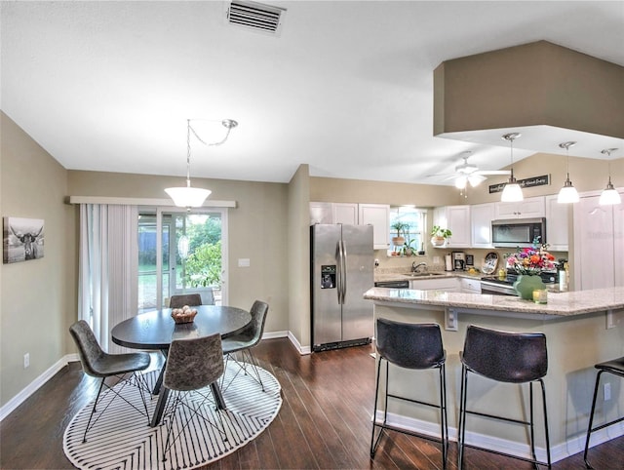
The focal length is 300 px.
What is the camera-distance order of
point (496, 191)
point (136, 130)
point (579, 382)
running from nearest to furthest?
point (579, 382) → point (136, 130) → point (496, 191)

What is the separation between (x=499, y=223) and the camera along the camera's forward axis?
462cm

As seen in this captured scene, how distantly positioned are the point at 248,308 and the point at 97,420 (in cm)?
225

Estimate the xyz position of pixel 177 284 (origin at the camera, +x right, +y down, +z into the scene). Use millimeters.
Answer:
(-1933, 710, 4340)

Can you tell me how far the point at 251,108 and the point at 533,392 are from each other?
3121 millimetres

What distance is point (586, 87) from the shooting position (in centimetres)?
206

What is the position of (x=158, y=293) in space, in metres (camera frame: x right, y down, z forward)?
(-2.15, 0.83, 4.21)

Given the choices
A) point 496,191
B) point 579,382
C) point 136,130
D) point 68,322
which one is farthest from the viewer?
point 496,191

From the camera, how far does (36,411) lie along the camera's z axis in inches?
106

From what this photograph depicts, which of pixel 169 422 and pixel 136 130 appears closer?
pixel 169 422

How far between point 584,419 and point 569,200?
1.65m

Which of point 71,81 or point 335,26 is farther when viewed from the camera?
point 71,81

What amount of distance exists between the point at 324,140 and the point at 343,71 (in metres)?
1.20

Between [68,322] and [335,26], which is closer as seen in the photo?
[335,26]

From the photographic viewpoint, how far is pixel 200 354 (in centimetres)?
219

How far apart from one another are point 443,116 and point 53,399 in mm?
4266

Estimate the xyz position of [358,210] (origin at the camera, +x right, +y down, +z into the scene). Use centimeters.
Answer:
(73, -39, 474)

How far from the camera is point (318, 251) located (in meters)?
4.07

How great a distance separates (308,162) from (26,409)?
3.85m

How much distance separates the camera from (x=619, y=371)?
196cm

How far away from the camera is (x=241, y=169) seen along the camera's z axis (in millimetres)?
4152

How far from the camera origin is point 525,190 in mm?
4535

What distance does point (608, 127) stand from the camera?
7.04ft
